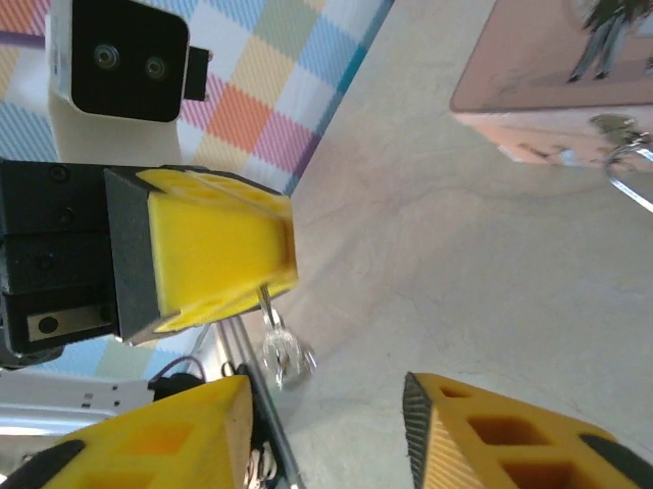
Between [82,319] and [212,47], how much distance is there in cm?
60.0

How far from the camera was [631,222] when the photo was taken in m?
0.259

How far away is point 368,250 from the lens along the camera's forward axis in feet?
1.559

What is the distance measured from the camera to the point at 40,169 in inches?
5.26

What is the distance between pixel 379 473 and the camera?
356 millimetres

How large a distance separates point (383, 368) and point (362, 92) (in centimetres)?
42.2

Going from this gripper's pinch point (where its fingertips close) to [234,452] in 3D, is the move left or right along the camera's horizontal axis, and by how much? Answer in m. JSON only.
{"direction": "left", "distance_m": 0.019}

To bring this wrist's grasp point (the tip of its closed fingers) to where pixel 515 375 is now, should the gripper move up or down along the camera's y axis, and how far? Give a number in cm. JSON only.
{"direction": "down", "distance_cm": 5.9}

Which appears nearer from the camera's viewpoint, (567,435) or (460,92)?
(567,435)

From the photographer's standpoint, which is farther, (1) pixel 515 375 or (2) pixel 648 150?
(1) pixel 515 375

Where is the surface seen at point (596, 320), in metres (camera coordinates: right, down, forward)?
(0.178, 0.048, 0.257)

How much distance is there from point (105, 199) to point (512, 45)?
278 millimetres

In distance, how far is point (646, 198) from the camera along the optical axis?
257 mm

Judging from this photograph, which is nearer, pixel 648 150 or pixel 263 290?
pixel 263 290

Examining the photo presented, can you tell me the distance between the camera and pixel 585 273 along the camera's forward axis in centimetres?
27.2

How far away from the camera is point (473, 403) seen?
74mm

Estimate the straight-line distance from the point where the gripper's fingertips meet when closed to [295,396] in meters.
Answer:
0.437

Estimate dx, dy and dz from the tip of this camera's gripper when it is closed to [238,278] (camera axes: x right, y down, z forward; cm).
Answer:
(-2.4, -2.6, 1.6)

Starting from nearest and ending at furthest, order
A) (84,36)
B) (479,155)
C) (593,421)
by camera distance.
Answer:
1. (84,36)
2. (593,421)
3. (479,155)

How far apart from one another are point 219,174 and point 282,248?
62mm

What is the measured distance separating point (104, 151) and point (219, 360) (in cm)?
61.5

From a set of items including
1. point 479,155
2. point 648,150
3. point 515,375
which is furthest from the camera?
point 479,155

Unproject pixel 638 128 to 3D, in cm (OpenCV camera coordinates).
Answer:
(16.6, -6.1, 20.8)

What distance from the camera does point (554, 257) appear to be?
293 mm

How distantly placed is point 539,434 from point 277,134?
0.715 m

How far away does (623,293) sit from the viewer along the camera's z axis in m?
0.250

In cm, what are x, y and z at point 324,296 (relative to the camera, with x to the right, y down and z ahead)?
(0.4, 6.6, 51.9)
